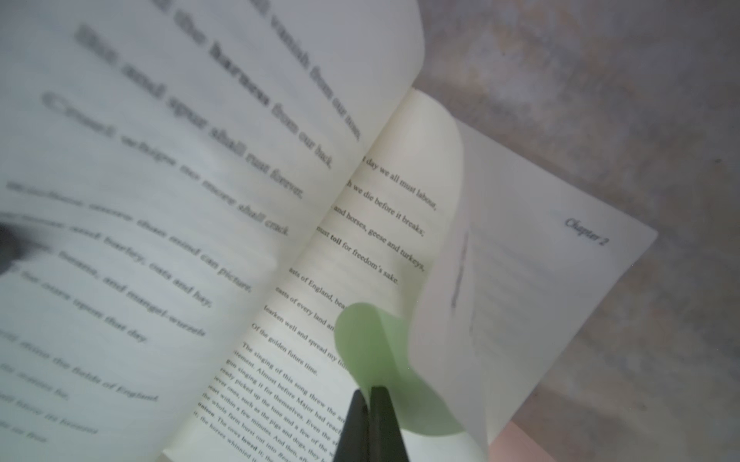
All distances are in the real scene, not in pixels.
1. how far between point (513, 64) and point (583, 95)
2.8 cm
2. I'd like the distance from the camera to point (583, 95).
9.7 cm
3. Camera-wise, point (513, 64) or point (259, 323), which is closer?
Point (513, 64)
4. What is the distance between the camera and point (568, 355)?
10.9 cm
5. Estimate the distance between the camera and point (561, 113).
9.9 cm
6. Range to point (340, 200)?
11.2 cm
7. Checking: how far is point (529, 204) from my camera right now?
10.3 cm
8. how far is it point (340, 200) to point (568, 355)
11.5 cm
